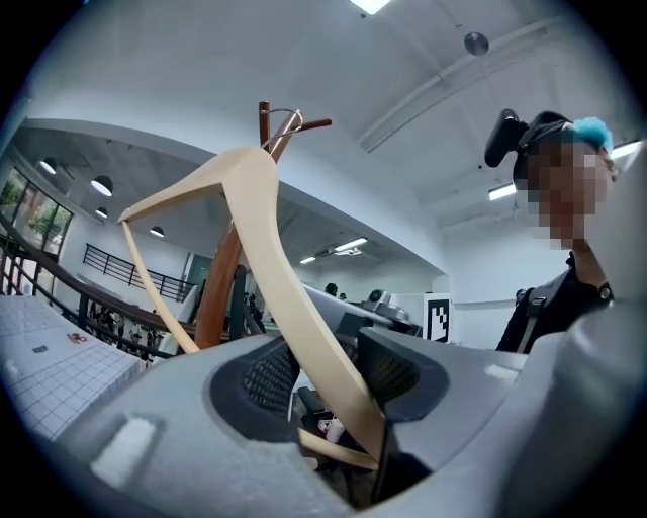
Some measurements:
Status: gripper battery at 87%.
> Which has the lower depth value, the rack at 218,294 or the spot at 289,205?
It's the rack at 218,294.
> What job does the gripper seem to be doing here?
Handling a clothes hanger at a stand
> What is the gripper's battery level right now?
The gripper's battery is at 87%.
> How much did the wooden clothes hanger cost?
I can't tell the hanger's price from a photo.
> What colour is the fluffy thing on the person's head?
It is bright blue.
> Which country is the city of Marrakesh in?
Marrakesh is in Morocco.
